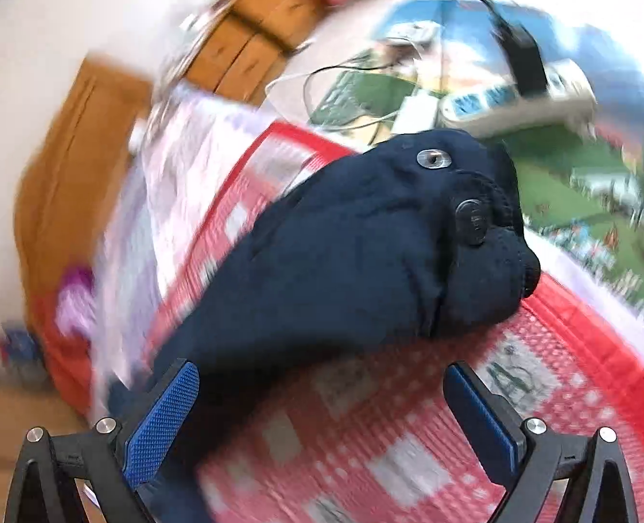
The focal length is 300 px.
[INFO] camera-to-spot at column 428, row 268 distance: 10.8 cm.
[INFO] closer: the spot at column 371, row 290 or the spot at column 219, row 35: The spot at column 371, row 290.
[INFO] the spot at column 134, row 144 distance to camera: 137.1 cm.
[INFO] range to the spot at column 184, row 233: 50.1 cm.
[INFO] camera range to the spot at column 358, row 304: 11.8 cm.
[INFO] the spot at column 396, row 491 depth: 15.0 cm.
